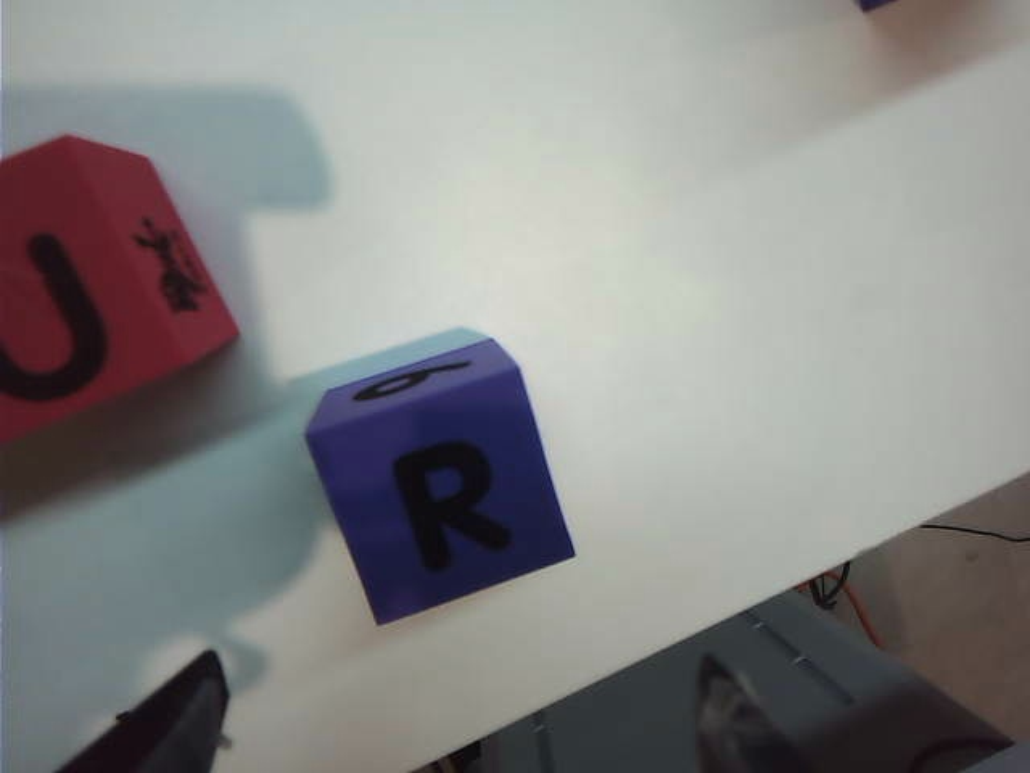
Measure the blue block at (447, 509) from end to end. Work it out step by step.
Actual span ~ 6.2 cm
Edge pixels: (401, 369), (474, 589)
Span in pixels = sqrt((474 - 401)**2 + (589 - 369)**2) = 232 px
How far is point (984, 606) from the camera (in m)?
1.278
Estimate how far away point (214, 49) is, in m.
0.190
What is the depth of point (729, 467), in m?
0.238
